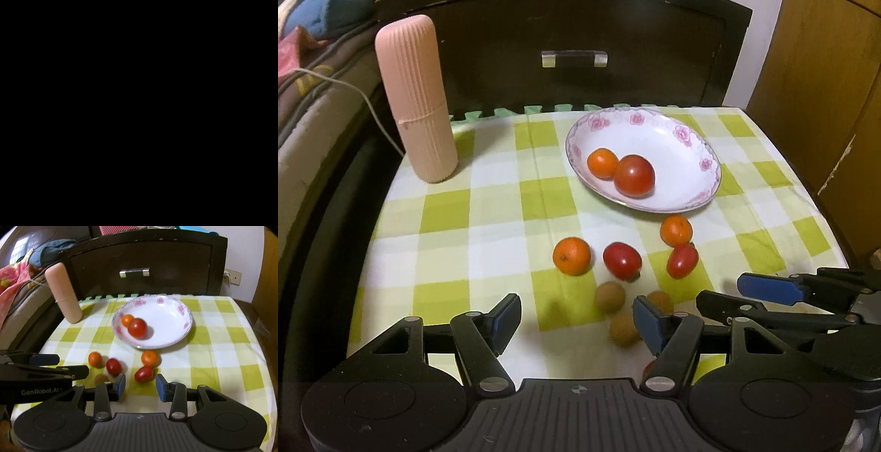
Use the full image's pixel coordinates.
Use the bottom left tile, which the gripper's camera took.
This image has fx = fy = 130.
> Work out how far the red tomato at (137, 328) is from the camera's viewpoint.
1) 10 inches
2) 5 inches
1
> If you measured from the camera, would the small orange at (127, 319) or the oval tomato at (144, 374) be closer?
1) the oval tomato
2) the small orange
1
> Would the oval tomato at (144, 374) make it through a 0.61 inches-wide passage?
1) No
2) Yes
1
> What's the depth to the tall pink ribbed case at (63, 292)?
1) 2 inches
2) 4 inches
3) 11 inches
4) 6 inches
3
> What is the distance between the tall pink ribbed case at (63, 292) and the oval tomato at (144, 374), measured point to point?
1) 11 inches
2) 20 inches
1
